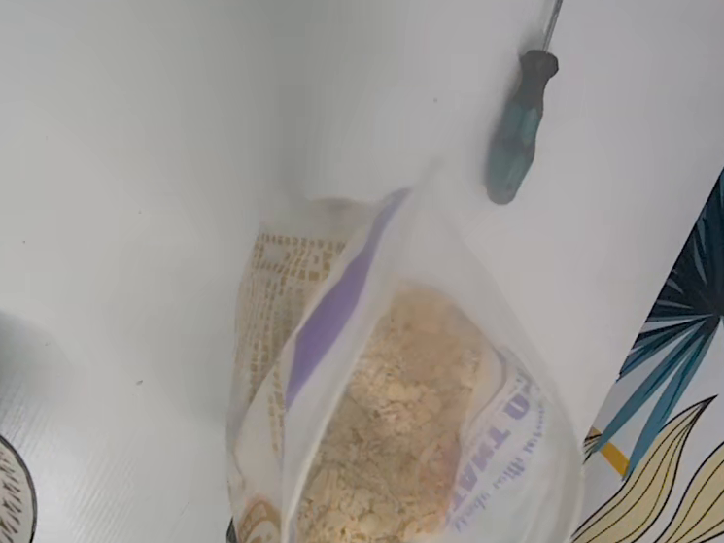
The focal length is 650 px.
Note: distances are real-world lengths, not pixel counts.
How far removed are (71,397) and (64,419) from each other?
12 mm

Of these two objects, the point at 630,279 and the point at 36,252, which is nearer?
the point at 36,252

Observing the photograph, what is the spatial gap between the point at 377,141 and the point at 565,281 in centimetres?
25.2

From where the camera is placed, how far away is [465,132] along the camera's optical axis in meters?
0.472

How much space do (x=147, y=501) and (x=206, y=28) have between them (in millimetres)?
255

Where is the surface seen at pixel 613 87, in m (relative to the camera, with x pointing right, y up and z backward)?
(0.206, 0.140, -0.563)

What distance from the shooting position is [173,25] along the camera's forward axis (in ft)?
1.087

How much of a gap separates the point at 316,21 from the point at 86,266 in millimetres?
180

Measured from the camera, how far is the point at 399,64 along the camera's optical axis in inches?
16.63

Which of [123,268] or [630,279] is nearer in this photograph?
[123,268]

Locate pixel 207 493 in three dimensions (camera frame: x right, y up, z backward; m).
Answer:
(-0.100, -0.135, -0.408)

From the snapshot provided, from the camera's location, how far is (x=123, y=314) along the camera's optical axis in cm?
34.7

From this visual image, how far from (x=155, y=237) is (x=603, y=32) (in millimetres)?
385

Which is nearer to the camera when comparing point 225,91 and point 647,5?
point 225,91

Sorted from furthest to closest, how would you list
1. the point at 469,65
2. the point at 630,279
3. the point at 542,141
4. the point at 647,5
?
1. the point at 630,279
2. the point at 647,5
3. the point at 542,141
4. the point at 469,65

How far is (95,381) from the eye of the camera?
346mm

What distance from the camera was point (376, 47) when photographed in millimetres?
409

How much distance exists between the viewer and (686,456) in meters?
0.662

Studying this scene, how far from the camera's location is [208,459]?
402 mm

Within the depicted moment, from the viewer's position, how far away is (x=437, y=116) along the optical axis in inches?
17.80

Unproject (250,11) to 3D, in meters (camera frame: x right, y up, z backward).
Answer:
(-0.060, 0.127, -0.354)

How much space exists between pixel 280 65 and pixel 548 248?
0.293 metres

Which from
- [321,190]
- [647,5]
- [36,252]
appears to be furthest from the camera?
[647,5]
